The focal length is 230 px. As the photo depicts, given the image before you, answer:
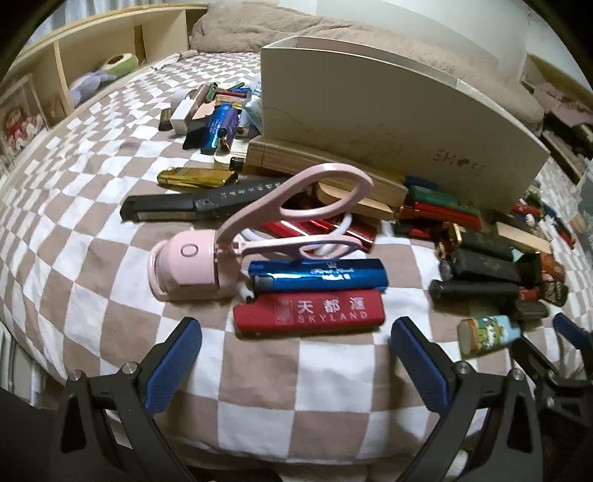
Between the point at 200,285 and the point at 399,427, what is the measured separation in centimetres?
13.2

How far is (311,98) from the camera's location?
0.136 meters

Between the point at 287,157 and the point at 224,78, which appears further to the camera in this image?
the point at 224,78

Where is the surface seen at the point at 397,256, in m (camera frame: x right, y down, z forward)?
(0.072, 0.002, 0.147)

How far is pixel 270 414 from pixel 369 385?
52 millimetres

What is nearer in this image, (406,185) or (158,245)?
(158,245)

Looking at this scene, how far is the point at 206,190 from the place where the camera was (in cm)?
15.3

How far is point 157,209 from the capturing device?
13.6 cm

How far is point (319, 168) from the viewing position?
8.0 centimetres

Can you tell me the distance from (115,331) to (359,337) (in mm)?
139

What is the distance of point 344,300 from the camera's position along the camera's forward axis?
0.382ft

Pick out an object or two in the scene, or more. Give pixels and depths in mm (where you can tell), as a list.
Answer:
- red SKYLAND lighter (311, 313): 111 mm
- blue lighter (318, 276): 123 mm
- wooden shelf (109, 52)
- tall beige box (389, 111): 134 mm
- pink eyelash curler (230, 255): 110 mm

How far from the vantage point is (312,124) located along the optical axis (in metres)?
0.154

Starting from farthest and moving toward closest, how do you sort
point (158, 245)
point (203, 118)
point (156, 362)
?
1. point (203, 118)
2. point (158, 245)
3. point (156, 362)

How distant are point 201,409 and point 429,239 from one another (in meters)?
0.193

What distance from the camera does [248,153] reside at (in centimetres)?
14.8

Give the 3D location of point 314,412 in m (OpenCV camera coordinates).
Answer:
(0.010, 0.078, 0.093)

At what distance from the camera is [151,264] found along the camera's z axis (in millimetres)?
114
